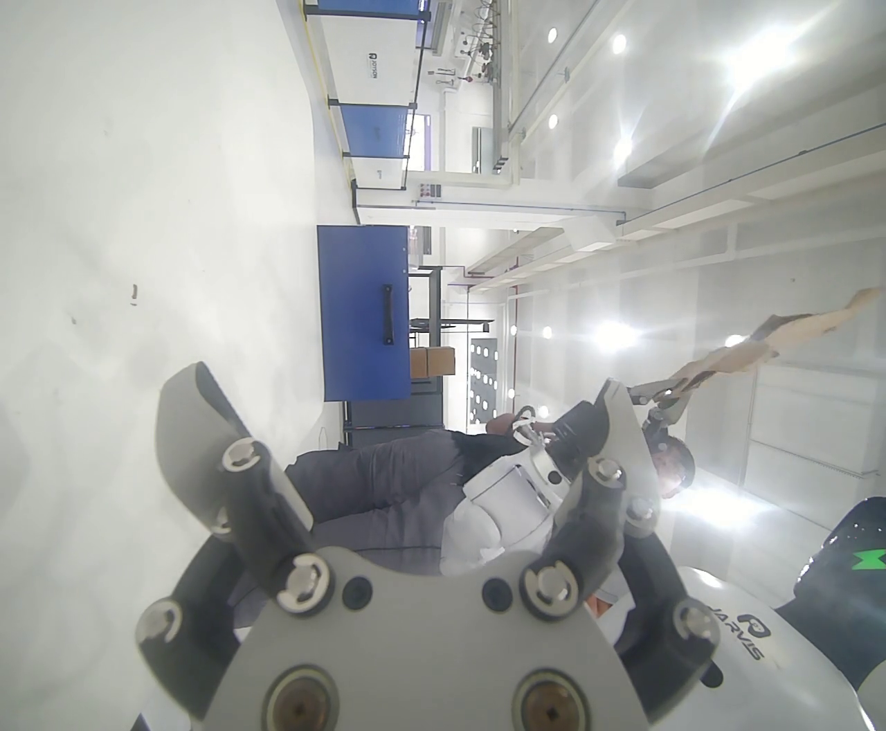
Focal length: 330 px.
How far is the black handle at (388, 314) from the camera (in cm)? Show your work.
Real size ≈ 13.7 cm
Edges: (388, 284), (389, 345)
Apparent size = √((389 - 388)² + (345 - 284)²) = 61 px
Depth = focal length × real size / apparent size = 330 × 13.7 / 61 = 74.1 cm
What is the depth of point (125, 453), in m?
0.159
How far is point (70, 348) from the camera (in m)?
0.130
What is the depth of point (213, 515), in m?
0.079
